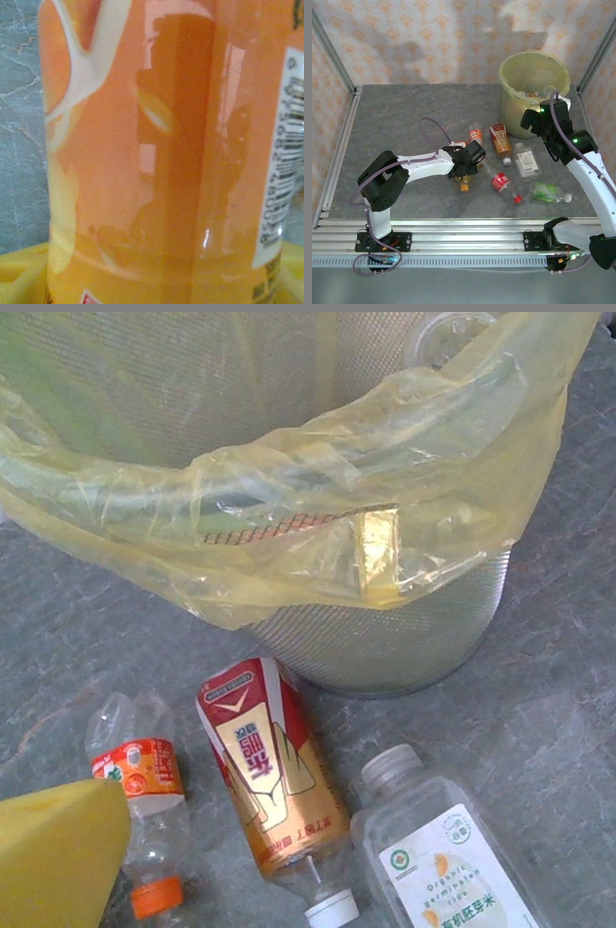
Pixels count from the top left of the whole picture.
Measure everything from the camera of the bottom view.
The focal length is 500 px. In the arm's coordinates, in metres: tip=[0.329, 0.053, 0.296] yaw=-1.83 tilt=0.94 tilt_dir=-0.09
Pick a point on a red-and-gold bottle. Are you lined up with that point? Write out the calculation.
Red-and-gold bottle: pixel (269, 780)
Going straight down, the gripper lands at: (463, 847)
Gap right in the picture ≈ -0.119 m
Gap up in the picture ≈ 0.039 m
Picture right, in the arm's axes = (cos(yaw), sin(yaw)) = (cos(-1.83), sin(-1.83)) = (-0.256, -0.967)
Picture up, in the arm's axes = (-sin(yaw), cos(yaw)) = (0.967, -0.256)
Move = gap right × picture right + gap up × picture up = -0.119 × (-0.256, -0.967) + 0.039 × (0.967, -0.256) = (0.068, 0.105) m
Target = tip + move = (0.329, 0.053) + (0.068, 0.105) = (0.397, 0.158) m
Length of the move = √(0.068² + 0.105²) = 0.125 m
Lined up (within 0.02 m)? 0.125 ≥ 0.02, so no
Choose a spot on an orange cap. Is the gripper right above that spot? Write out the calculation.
Orange cap: pixel (157, 898)
Going straight down, the gripper lands at: (463, 847)
Gap right in the picture ≈ -0.204 m
Gap up in the picture ≈ -0.029 m
Picture right, in the arm's axes = (cos(yaw), sin(yaw)) = (cos(-1.83), sin(-1.83)) = (-0.256, -0.967)
Picture up, in the arm's axes = (-sin(yaw), cos(yaw)) = (0.967, -0.256)
Move = gap right × picture right + gap up × picture up = -0.204 × (-0.256, -0.967) + (-0.029) × (0.967, -0.256) = (0.024, 0.205) m
Target = tip + move = (0.329, 0.053) + (0.024, 0.205) = (0.353, 0.258) m
Length of the move = √(0.024² + 0.205²) = 0.206 m
Lined up (within 0.02 m)? 0.206 ≥ 0.02, so no
